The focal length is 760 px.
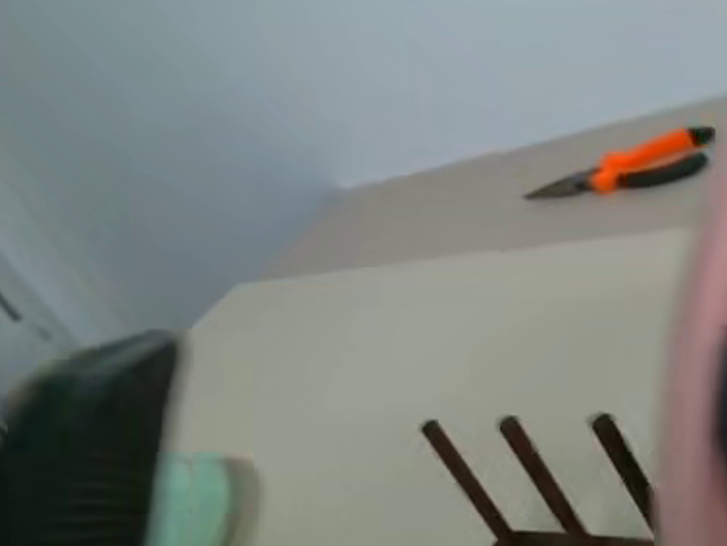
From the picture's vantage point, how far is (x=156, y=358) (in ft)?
0.303

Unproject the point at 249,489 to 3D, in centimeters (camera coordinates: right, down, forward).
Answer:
(-7.9, 15.0, 52.2)

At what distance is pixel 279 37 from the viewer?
2.903 ft

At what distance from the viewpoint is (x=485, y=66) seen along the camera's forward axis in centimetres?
76.7

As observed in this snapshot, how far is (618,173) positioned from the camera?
1.931 feet

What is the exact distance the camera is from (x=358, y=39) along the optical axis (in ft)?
2.722

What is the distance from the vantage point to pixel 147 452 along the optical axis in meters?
0.086

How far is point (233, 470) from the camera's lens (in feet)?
1.822

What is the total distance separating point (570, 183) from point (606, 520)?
1.143 feet

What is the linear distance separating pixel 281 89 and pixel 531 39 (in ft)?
1.099

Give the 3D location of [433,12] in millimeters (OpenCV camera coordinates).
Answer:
(70, -259, 761)

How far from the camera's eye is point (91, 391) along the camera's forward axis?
7.7 cm

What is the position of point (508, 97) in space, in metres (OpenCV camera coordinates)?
(0.147, -0.178, 0.776)

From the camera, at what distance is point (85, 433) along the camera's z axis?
0.072 m
